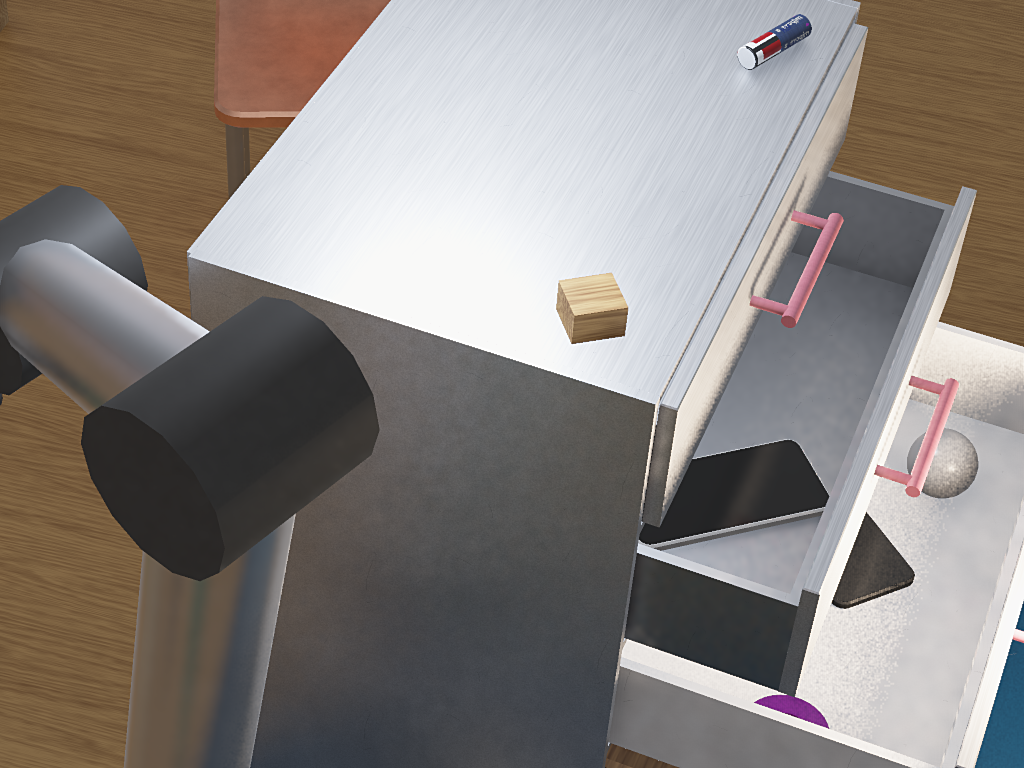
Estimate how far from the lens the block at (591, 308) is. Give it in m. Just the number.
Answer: 1.31
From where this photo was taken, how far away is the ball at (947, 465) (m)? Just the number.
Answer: 1.70
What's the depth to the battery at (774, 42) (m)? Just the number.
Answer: 1.54
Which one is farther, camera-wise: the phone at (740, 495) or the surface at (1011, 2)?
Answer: surface at (1011, 2)
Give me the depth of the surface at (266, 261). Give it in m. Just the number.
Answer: 1.36
